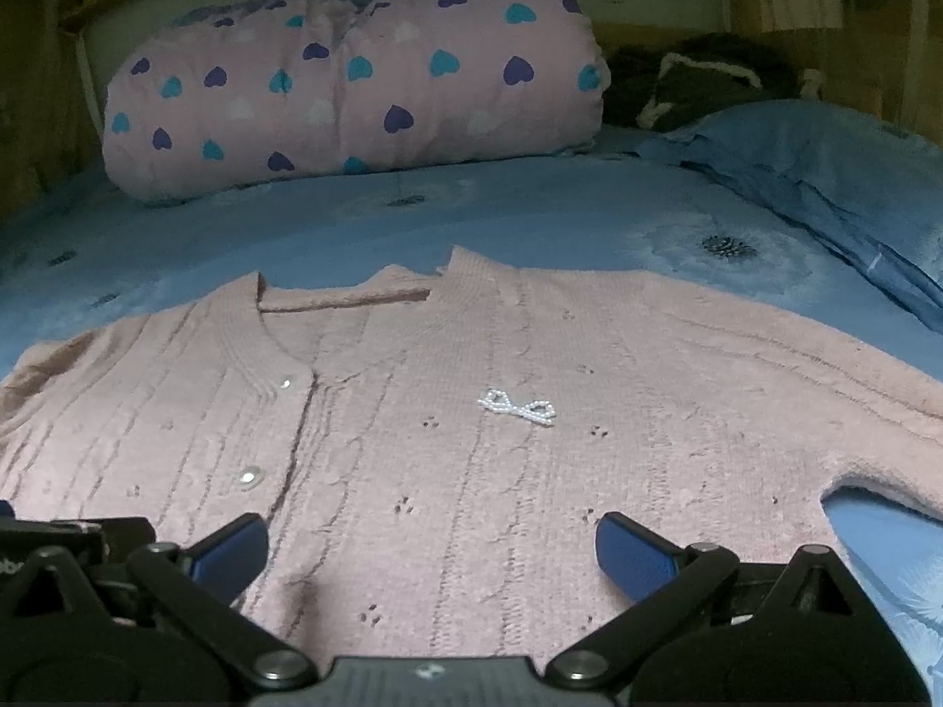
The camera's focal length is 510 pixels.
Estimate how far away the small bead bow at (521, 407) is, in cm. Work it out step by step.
Real size: about 3.5 cm
Edges: (480, 397), (555, 416)
Size in the image = sqrt((555 - 480)^2 + (416 - 397)^2) = 77 px
Depth = focal length * real size / size in the image = 510 * 3.5 / 77 = 23.2 cm
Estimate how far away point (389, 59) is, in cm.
59.6
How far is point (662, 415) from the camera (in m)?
0.21
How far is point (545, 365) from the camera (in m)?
0.25
